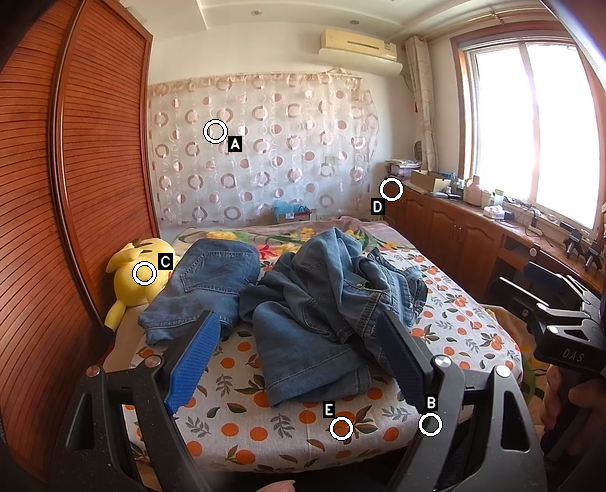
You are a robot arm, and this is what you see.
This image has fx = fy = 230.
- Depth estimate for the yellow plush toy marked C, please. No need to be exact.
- 641 millimeters
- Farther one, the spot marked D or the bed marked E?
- the spot marked D
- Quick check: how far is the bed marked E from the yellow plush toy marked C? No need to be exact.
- 710 millimeters
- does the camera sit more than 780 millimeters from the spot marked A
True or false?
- true
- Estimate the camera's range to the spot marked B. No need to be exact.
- 45 millimeters
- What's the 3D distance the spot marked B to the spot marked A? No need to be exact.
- 2211 millimeters
